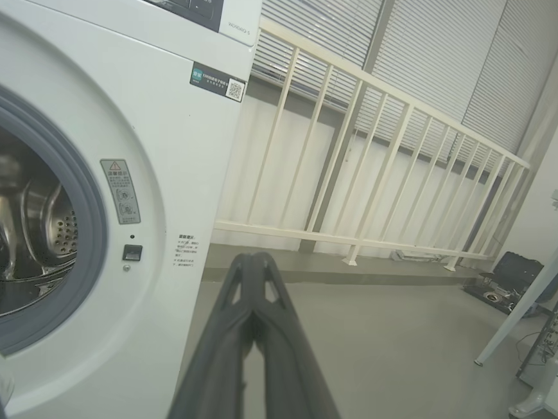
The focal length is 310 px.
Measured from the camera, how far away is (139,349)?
1.365 feet

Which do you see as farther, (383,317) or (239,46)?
(383,317)

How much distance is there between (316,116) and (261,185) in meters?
0.405

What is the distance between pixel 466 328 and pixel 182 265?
1.754 m

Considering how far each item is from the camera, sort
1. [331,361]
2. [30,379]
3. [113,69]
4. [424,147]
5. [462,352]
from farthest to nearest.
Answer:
[424,147], [462,352], [331,361], [30,379], [113,69]

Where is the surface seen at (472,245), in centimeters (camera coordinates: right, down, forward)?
(158.4, 29.7, 262.2)

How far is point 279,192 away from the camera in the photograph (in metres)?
1.623

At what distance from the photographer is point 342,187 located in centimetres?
183.1

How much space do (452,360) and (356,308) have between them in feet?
1.430

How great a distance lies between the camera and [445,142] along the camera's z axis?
6.669 feet

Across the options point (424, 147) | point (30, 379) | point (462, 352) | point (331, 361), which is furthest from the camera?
point (424, 147)

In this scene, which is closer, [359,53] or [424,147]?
[359,53]

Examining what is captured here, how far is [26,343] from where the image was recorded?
356 mm

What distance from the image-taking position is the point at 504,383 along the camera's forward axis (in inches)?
48.61

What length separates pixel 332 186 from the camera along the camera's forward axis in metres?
1.799

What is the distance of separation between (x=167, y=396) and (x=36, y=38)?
1.602 ft

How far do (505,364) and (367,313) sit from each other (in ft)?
2.080

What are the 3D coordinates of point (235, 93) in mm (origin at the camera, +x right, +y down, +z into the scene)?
(-52, -138, 383)

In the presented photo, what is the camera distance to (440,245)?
7.815 ft

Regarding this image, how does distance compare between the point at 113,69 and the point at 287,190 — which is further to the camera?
the point at 287,190

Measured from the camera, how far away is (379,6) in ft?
5.065

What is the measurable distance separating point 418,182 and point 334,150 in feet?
2.438

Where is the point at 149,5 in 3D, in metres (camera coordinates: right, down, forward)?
(-0.128, -0.203, 0.314)
